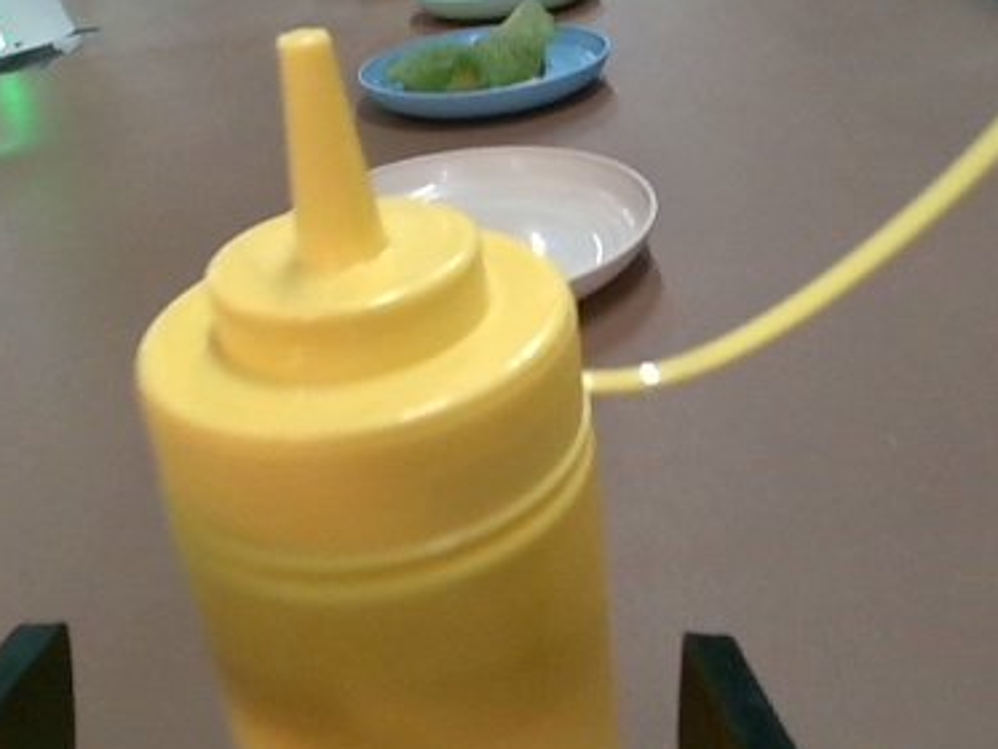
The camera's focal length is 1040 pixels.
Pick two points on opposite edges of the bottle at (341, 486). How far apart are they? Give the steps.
Actual size: about 5.8 cm
Opposite edges: (167, 508), (592, 455)
Size in pixels = sqrt((592 - 167)^2 + (508 - 455)^2) = 428 px
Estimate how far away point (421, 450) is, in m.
0.12
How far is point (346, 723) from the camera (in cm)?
14.0
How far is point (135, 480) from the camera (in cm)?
39.8
